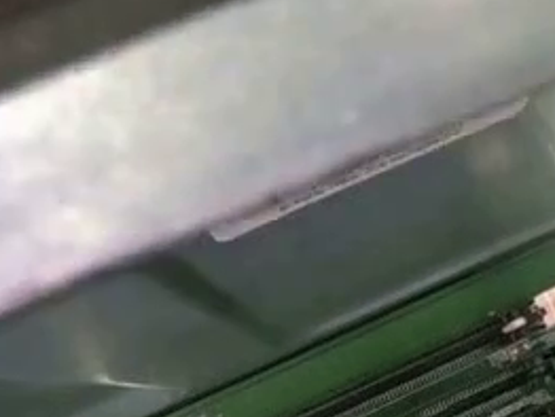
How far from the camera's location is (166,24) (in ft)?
0.10

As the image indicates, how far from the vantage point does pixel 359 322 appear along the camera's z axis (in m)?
0.17

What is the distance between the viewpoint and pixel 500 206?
0.429ft

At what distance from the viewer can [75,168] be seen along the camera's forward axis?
29 mm

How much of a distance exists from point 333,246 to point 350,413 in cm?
7.5

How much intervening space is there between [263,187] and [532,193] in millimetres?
109

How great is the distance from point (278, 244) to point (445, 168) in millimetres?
21

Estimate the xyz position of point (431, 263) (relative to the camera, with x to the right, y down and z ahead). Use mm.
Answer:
(29, 11, 158)

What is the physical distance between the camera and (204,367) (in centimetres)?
15.9

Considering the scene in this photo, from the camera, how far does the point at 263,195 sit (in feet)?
0.09

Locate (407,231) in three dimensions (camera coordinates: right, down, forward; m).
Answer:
(0.018, 0.003, 0.118)

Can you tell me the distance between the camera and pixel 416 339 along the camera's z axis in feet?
0.57

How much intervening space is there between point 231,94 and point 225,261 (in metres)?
0.07

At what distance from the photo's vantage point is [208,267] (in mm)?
93

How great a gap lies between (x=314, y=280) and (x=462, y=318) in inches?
2.41

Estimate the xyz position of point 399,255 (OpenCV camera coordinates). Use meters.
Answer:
(0.019, 0.007, 0.132)

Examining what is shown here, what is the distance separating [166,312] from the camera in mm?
106
